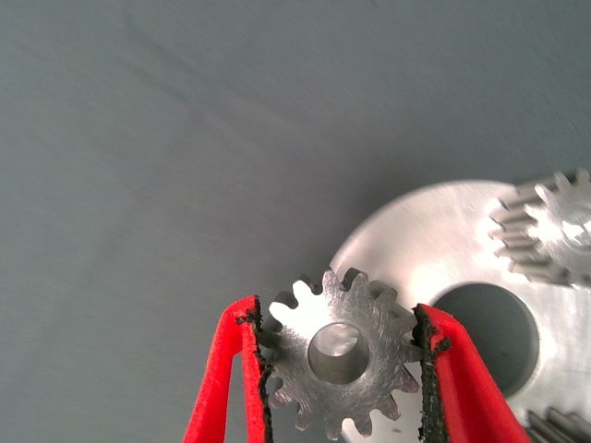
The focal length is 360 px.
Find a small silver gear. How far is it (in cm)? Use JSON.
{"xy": [342, 385], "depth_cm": 8.7}
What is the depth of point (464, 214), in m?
0.152
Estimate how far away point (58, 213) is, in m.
0.173
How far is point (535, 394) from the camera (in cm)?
14.6
